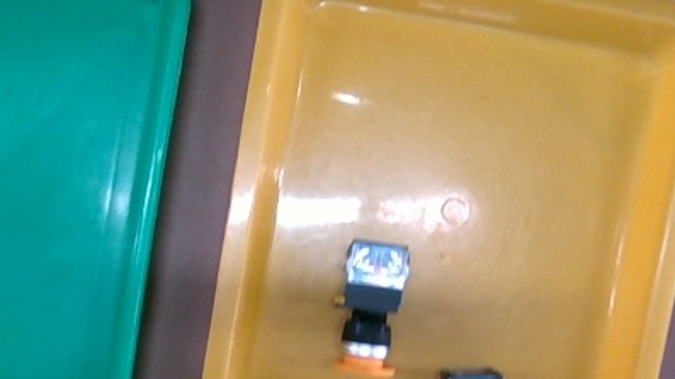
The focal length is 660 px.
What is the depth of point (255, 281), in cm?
40.0
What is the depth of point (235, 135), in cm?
40.1
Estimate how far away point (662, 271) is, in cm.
39.0
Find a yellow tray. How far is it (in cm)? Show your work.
Location: (502, 123)
Endpoints: (230, 214), (674, 290)
Size in pixels = √((674 - 230)² + (290 - 214)²) = 450 px
True size ≈ 26.6 cm
Distance from the camera = focal length × true size / size in pixels = 660 × 26.6 / 450 = 39.0 cm
